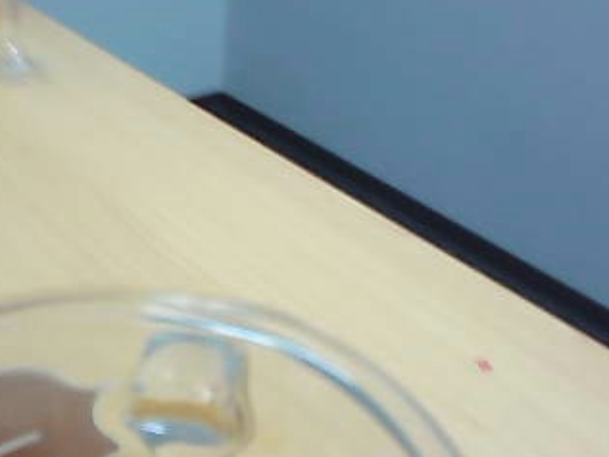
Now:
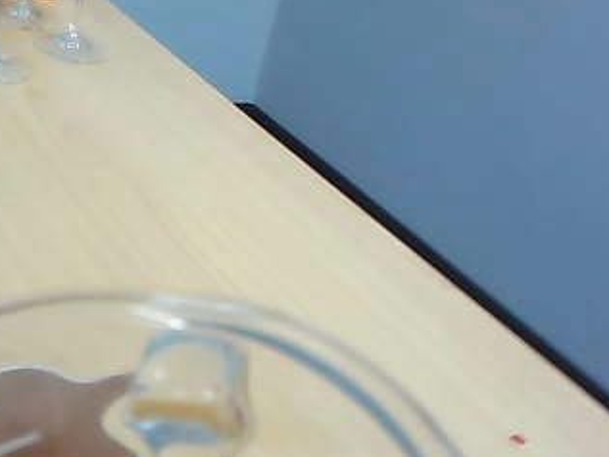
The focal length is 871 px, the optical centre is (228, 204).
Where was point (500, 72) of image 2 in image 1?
[449, 17]
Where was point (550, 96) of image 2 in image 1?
[501, 33]
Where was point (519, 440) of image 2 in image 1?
[488, 366]
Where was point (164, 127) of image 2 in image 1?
[117, 131]
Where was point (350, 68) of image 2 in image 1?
[306, 38]
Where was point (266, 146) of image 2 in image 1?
[218, 132]
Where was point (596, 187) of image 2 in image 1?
[560, 112]
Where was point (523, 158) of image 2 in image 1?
[486, 97]
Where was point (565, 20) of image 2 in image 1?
out of view
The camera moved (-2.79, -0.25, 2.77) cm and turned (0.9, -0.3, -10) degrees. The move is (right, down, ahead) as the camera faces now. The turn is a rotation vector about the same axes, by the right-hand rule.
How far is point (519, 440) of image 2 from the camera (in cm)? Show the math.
In image 1: (488, 366)
Lens distortion: small
With the camera's turn undone = (488, 366) rotated by (-0.9, 0.3, 10) degrees = (460, 424)
Disparity in x = 460 - 519 = -59 px
Pixels from centre = 460 - 228 = 232 px
Depth = (focal length · move right - pixels from centre · move ahead) / disparity = (871 · (-2.79) - 232 · 2.77) / (-59) = (-2430.09 - 642.64) / (-59) = -3072.73 / (-59) = 52.1 cm
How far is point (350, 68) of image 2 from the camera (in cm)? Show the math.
In image 1: (306, 38)
Lens distortion: small
With the camera's turn undone = (306, 38) rotated by (-0.9, 0.3, 10) degrees = (337, 68)
Disparity in x = 337 - 350 = -13 px
Pixels from centre = 337 - 228 = 109 px
Depth = (focal length · move right - pixels from centre · move ahead) / disparity = (871 · (-2.79) - 109 · 2.77) / (-13) = (-2430.09 - 301.93) / (-13) = -2732.02 / (-13) = 210.2 cm
